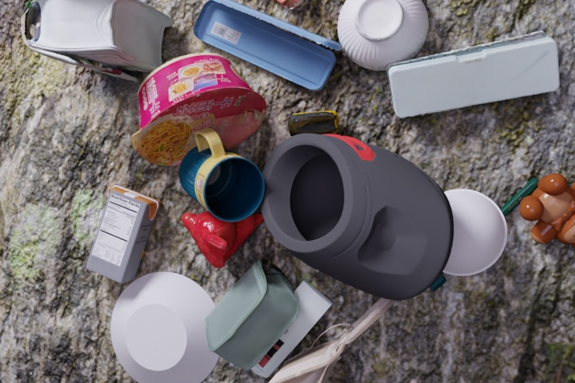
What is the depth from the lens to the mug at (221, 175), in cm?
91.9
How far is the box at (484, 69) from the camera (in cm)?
88.5
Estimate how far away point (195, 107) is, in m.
0.908
